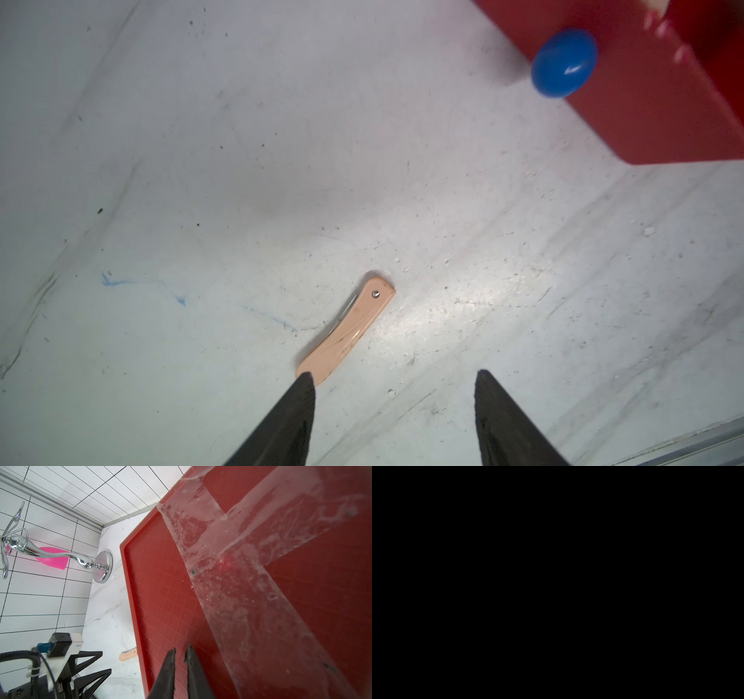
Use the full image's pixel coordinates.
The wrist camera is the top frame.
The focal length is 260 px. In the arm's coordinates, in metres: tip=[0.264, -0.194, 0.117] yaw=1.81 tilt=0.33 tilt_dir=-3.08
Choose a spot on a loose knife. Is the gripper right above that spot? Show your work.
Loose knife: pixel (346, 333)
Going straight down, the gripper lands at: (373, 285)
Gap right in the image: about -0.021 m
Gap up in the image: about -0.035 m
Image right, in the arm's axes = (cos(yaw), sin(yaw)) = (cos(1.81), sin(1.81)) = (-0.237, 0.972)
Image up, in the arm's axes = (-sin(yaw), cos(yaw)) = (-0.972, -0.237)
Move = gap right * image right + gap up * image up = -0.021 * (-0.237, 0.972) + (-0.035) * (-0.972, -0.237) = (0.039, -0.012) m
Goal = tip + move = (0.264, -0.194) + (0.039, -0.012) = (0.303, -0.206) m
Length of the move = sqrt(0.039^2 + (-0.012)^2) = 0.041 m
Lined up (within 0.02 m)? 0.041 >= 0.02, so no
